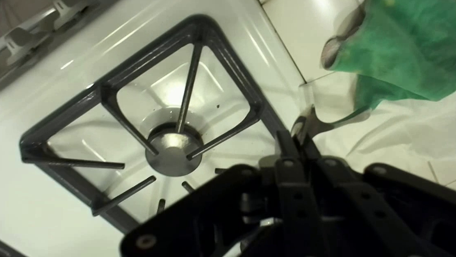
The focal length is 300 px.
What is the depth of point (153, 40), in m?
0.299
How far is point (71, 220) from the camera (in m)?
0.404
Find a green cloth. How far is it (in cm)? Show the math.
Location: (421, 39)
Endpoints: (364, 17), (450, 93)
Size in the image = √((450 - 364)² + (93 - 17)²) = 115 px
True size ≈ 11.1 cm
Distance from the camera = focal length × true size / size in the image = 300 × 11.1 / 115 = 29.0 cm
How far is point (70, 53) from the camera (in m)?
0.301
